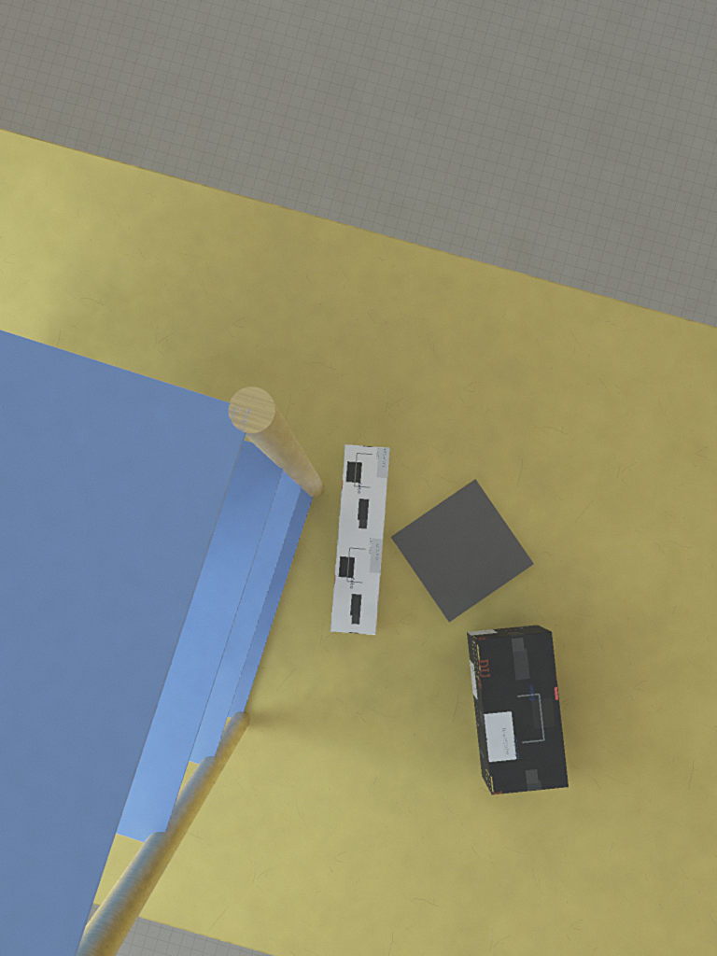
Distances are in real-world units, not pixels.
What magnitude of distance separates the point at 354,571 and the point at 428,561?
3.20 inches

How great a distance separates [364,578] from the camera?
1.102 metres

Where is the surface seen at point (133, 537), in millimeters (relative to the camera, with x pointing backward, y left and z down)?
(-442, 88, 23)

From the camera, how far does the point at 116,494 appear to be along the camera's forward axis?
443 mm

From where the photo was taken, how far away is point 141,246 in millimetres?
1156

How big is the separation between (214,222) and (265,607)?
1.295 ft

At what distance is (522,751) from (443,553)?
0.686ft

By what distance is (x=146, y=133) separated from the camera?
74.56 inches

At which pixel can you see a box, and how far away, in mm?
(359, 540), 1104 mm

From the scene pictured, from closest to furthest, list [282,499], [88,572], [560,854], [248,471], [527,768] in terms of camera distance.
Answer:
[88,572] → [248,471] → [282,499] → [527,768] → [560,854]

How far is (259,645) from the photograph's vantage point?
112.7 centimetres

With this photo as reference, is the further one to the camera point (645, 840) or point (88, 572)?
point (645, 840)

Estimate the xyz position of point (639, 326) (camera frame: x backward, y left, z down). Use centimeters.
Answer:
(-115.3, -28.6, -15.4)

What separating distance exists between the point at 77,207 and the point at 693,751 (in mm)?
830

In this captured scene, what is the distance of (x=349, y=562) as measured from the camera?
43.43 inches

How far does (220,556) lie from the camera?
2.204ft

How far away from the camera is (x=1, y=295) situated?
45.39 inches

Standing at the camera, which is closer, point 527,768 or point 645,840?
point 527,768
